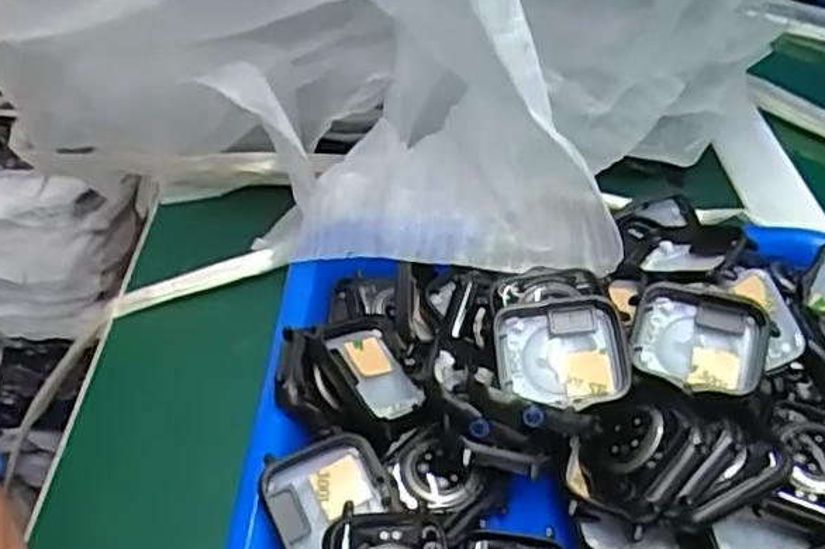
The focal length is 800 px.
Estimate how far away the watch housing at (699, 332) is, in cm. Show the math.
Endpoints: (630, 338), (769, 338)
Real span ~ 4.7 cm
Span in pixels = 769 - 630 = 139 px
Distance from the camera = focal length * real span / span in pixels = 800 * 4.7 / 139 = 27.1 cm
